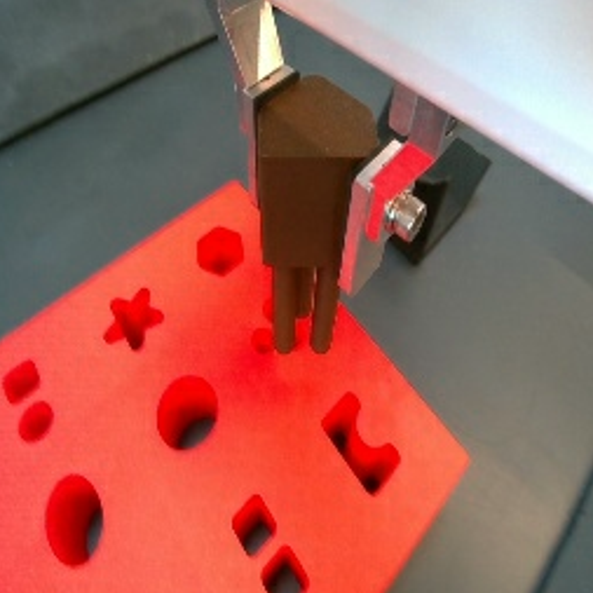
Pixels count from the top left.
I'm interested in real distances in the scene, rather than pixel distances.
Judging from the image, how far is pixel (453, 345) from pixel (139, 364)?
~23.6 centimeters
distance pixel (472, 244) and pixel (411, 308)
~8.8 centimeters
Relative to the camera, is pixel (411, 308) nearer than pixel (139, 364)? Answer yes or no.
no
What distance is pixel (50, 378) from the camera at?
~21.8 centimeters
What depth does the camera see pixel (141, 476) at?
~19.6 centimeters
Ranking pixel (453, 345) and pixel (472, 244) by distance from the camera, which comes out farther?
pixel (472, 244)
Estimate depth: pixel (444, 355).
~29.4 centimeters
